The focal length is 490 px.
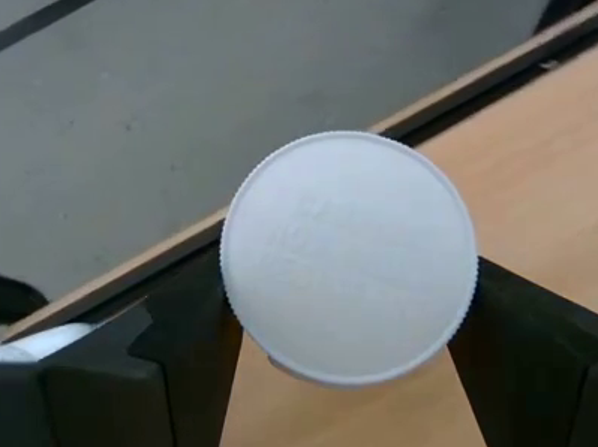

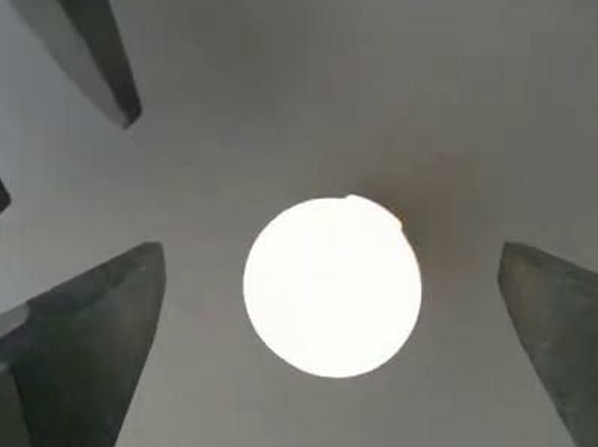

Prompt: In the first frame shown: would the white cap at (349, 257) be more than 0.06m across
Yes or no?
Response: No

